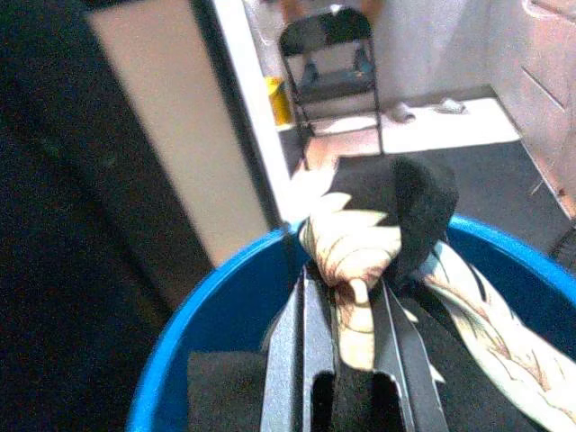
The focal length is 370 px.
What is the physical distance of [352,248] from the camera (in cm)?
8.7

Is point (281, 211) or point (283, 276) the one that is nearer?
point (283, 276)

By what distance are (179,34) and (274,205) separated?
1.750 feet

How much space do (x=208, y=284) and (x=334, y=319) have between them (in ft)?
0.77

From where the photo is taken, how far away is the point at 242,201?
3.412 ft

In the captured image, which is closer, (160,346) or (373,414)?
(373,414)

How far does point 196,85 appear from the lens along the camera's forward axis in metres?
0.88

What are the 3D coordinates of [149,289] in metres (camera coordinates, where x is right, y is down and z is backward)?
(-0.123, 0.066, -0.324)

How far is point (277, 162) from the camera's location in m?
1.19

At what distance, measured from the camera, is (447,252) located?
121mm

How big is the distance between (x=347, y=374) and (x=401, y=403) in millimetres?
11

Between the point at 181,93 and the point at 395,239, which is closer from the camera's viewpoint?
the point at 395,239

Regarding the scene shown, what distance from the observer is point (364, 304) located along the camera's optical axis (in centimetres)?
8.0

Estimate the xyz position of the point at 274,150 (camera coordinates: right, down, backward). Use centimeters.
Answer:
(-4.6, -20.6, -117.7)

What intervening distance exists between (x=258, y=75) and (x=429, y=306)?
3.509ft

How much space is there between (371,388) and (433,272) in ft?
0.19

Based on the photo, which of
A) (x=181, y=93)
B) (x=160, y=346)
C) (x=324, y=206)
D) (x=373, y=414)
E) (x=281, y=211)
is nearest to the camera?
(x=373, y=414)

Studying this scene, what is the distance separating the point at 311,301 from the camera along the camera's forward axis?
8.5 centimetres

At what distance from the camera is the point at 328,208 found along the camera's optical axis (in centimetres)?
10.1

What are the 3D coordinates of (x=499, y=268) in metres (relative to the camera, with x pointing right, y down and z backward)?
(0.141, 0.036, -0.244)

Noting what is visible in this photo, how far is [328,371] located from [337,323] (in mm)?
12

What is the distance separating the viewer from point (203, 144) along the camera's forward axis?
0.90 metres

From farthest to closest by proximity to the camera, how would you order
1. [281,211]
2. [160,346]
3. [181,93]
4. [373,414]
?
1. [281,211]
2. [181,93]
3. [160,346]
4. [373,414]
